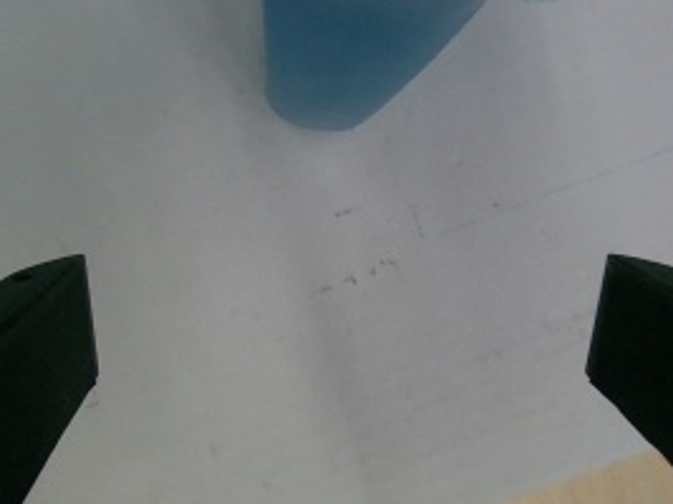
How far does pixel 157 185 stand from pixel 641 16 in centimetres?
20.4

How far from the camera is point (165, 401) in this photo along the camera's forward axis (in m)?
0.224

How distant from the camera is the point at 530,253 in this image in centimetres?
23.4

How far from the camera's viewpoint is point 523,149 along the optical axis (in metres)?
0.228

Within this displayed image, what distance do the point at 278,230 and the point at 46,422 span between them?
0.486 ft

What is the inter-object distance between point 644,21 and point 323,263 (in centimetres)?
16.0

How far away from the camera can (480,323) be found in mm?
236

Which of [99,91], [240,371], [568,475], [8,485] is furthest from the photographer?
[568,475]

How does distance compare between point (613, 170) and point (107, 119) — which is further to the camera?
point (613, 170)

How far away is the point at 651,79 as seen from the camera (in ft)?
0.757

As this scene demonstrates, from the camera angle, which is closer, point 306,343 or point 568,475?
point 306,343

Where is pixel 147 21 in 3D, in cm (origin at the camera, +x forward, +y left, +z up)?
(20.4, 7.3, 8.9)

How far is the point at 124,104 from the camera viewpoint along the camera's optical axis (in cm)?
20.7

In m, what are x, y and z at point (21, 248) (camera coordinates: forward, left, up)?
(0.209, 0.126, 0.001)

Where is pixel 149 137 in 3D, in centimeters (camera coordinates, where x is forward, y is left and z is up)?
(21.0, 7.4, 4.5)

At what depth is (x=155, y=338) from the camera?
22.0cm

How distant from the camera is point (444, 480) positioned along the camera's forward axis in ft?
0.797

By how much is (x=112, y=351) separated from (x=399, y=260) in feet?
0.406

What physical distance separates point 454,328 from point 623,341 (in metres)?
0.142

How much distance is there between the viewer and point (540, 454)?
0.247 m

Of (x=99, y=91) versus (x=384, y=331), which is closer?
(x=99, y=91)

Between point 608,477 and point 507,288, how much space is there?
0.099 metres

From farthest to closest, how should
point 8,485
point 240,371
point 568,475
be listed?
point 568,475, point 240,371, point 8,485
